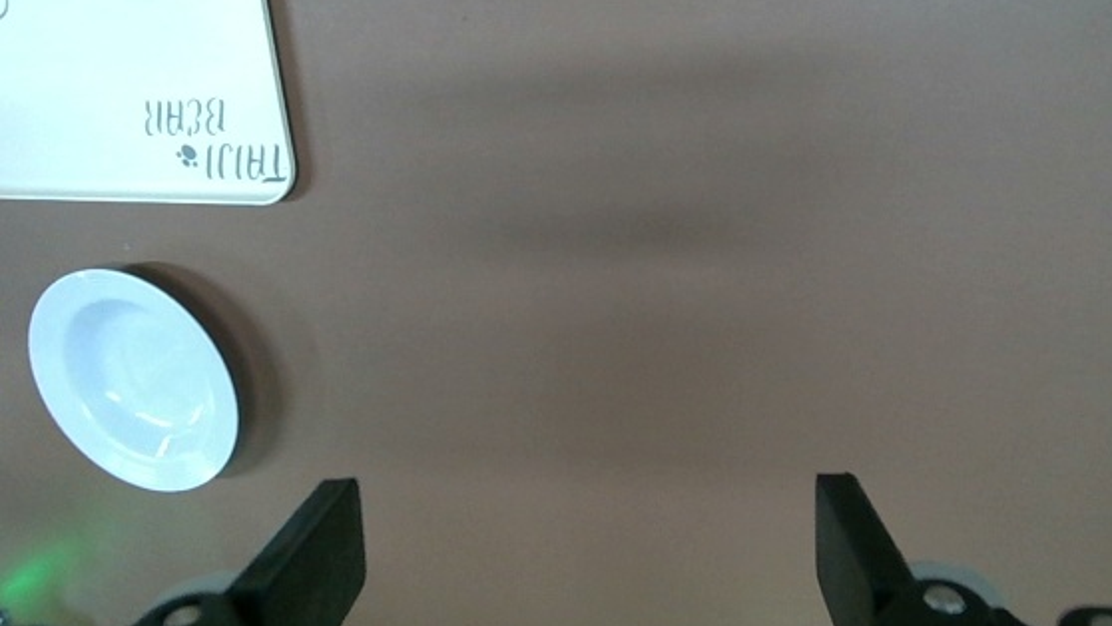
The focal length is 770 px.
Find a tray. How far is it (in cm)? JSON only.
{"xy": [128, 22], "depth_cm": 60.9}
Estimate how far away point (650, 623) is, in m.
0.654
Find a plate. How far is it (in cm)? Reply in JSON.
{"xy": [132, 379], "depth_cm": 71.3}
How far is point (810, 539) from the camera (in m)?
0.592
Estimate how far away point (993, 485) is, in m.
0.543
